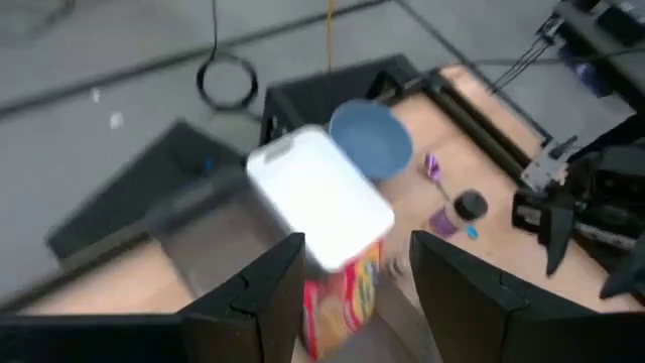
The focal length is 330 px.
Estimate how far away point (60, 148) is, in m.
1.314
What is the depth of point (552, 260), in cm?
32.0
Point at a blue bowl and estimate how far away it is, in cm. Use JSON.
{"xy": [368, 132], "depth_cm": 60.0}
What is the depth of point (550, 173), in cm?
68.7
